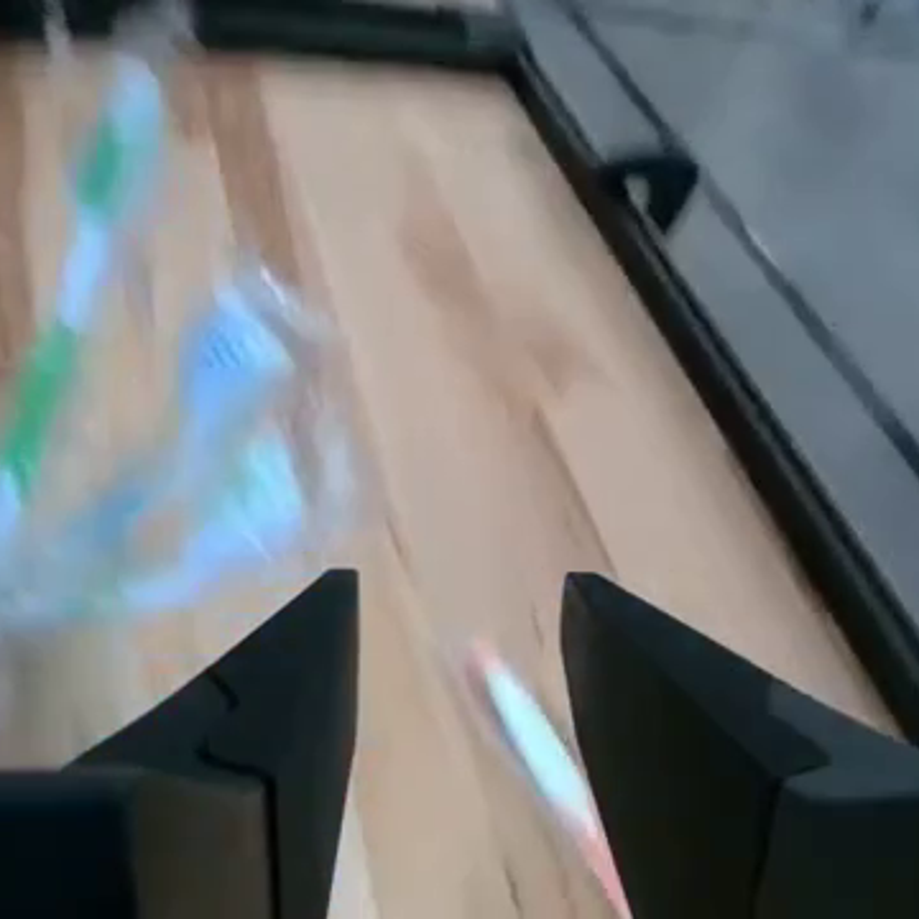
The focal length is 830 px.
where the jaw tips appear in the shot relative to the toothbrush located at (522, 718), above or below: above
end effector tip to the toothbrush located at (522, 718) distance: 8.0 in
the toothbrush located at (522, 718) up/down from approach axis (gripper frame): down by 5.3 in
